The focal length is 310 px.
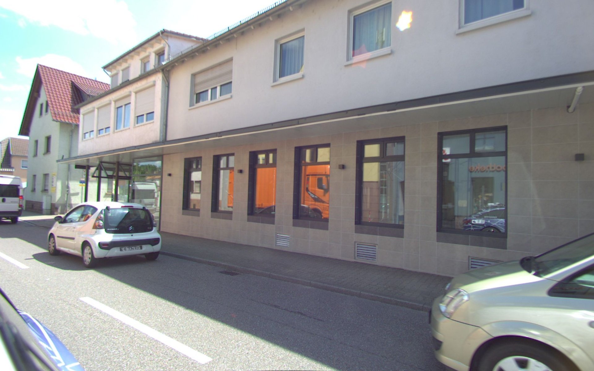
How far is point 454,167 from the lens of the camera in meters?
6.22

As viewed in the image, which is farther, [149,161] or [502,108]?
[149,161]

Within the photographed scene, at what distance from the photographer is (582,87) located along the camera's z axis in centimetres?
418

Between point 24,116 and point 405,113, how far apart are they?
3346cm

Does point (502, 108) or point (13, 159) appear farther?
point (13, 159)

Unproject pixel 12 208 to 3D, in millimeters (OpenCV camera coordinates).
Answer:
(-14307, 1196, 15800)

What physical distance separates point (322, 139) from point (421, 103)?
10.1ft

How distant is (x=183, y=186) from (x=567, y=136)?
11.3 meters

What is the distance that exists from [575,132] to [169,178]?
12.4 metres

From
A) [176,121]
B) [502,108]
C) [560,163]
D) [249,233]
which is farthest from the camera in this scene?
[176,121]

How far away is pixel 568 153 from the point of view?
5.03 meters

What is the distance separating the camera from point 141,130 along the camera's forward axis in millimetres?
13978

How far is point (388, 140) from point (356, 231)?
2.19m

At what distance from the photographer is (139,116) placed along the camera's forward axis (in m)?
14.6

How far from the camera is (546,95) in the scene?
5.14m

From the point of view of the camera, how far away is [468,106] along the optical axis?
5.93 metres

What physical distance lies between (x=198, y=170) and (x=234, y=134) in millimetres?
3990

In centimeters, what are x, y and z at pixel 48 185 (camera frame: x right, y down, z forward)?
(-1863, 11, 2357)

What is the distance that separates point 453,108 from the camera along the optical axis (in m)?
6.07

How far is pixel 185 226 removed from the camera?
11.8 meters

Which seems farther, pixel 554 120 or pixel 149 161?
pixel 149 161

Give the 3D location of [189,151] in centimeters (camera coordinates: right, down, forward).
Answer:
(-396, -122, 1188)

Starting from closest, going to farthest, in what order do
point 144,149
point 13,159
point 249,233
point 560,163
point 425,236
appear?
point 560,163, point 425,236, point 249,233, point 144,149, point 13,159
